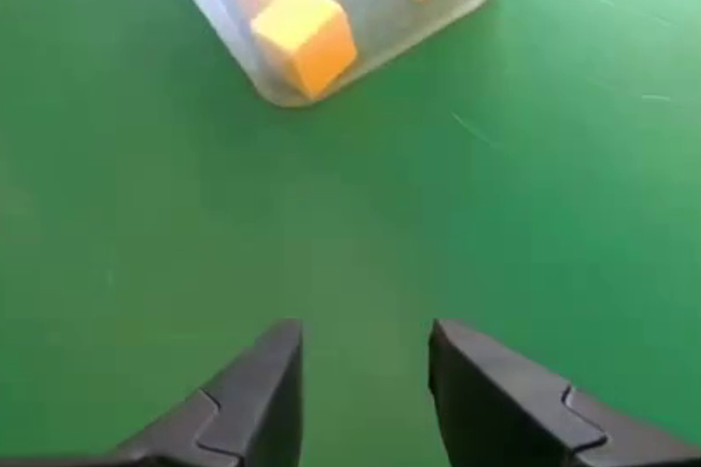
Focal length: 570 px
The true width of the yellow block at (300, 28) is 3.3 centimetres.
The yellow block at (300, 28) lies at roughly 21.1 centimetres from the camera.
